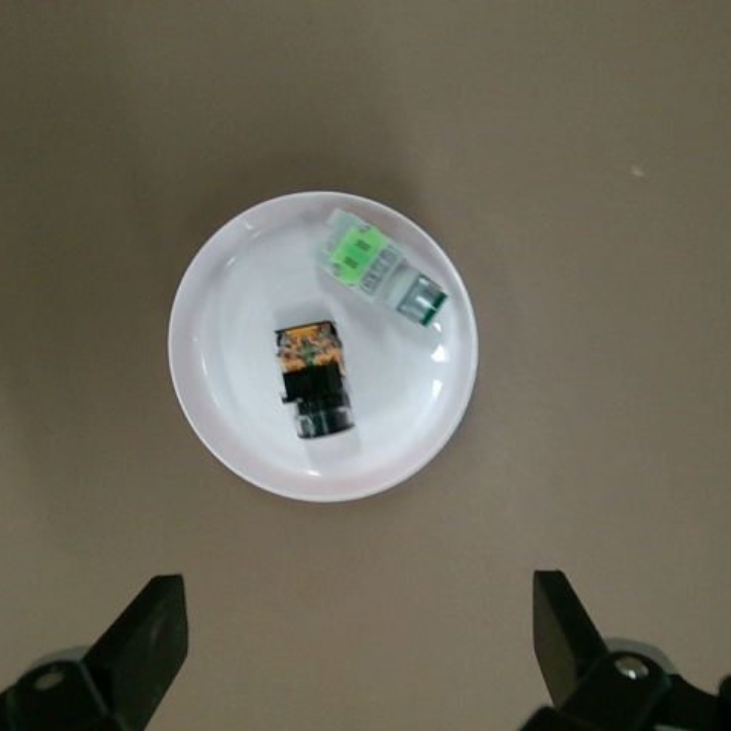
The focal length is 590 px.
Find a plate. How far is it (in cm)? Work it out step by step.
Position in the image: (253, 282)
Edge pixels: (169, 346), (477, 346)
Size in the image = 477 - 169 = 308 px
True size ≈ 18.5 cm
Depth = focal length * true size / size in the image = 590 * 18.5 / 308 = 35.4 cm
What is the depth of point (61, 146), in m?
0.359
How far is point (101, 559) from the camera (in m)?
0.385
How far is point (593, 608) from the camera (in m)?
0.380
